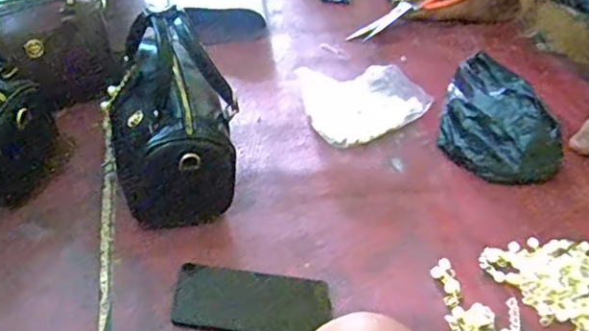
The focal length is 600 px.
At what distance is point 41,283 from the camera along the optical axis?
0.64 m

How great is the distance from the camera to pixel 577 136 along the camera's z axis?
0.95 m

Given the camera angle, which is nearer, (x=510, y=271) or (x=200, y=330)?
(x=200, y=330)

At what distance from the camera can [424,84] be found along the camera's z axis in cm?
101.0

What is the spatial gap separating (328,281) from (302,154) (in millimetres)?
216

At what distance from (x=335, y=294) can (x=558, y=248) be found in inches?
11.98

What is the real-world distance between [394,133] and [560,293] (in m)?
0.31

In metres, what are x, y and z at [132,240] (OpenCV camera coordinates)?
(-0.193, 0.089, 0.697)

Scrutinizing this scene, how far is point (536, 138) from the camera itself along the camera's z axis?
33.93 inches

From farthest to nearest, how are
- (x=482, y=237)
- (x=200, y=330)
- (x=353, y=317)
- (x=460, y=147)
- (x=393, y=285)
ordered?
(x=460, y=147) → (x=482, y=237) → (x=393, y=285) → (x=200, y=330) → (x=353, y=317)

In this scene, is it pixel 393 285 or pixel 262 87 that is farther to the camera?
pixel 262 87

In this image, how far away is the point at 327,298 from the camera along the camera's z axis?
667 mm

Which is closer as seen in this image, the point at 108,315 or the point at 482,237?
the point at 108,315

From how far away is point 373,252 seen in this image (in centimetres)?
72.8

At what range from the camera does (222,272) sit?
2.211 feet

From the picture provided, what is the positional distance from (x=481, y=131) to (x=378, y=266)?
29.2cm

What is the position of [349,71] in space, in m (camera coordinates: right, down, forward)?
(0.090, -0.157, 1.009)

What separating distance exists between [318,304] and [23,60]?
0.49 metres

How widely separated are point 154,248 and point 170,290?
59mm

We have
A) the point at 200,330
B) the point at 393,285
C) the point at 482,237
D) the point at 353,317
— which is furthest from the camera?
the point at 482,237

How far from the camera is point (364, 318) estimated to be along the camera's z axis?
504 mm

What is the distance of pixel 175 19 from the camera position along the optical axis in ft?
2.11

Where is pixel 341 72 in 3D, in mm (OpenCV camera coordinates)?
(76, -154, 1000)
